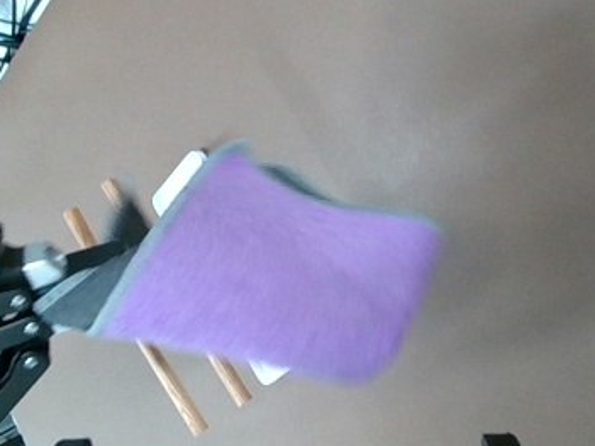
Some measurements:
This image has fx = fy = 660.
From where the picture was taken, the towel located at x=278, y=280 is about 26.3 centimetres away.
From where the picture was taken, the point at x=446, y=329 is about 52.3 centimetres away.
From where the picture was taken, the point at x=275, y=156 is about 59.5 centimetres away.
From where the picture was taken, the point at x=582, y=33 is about 40.5 centimetres away.
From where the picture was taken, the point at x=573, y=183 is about 43.2 centimetres away.
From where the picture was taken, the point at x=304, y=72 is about 55.1 centimetres away.
